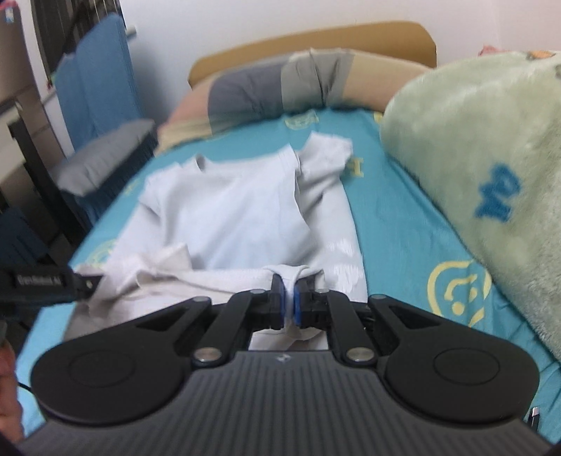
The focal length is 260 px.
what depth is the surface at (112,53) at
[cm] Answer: 66.1 centimeters
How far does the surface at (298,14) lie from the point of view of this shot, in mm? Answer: 693 millimeters
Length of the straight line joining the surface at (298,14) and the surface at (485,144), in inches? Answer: 32.9 inches
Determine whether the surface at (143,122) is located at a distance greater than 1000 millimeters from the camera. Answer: no
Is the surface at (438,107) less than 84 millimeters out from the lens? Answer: no
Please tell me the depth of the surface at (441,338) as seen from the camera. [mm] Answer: 57 millimeters
